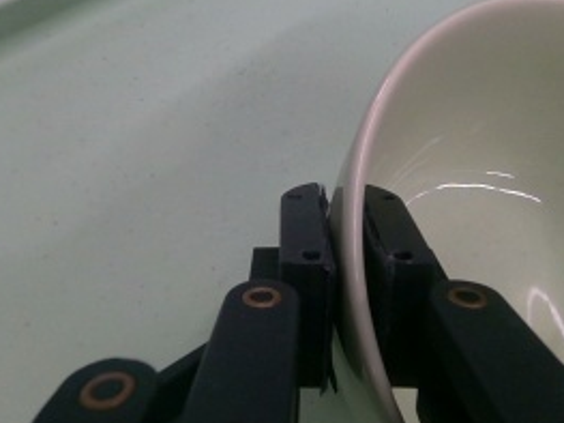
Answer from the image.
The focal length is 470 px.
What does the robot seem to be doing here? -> It seems to be gripping a piece of dishware by its rim.
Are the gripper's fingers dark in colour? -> Yes, they're black.
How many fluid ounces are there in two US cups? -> Two US cups hold 16 US fluid ounces.
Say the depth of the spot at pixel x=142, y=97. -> 139 millimeters
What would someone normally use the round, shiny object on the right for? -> It's a bowl, normally used for holding or serving food.
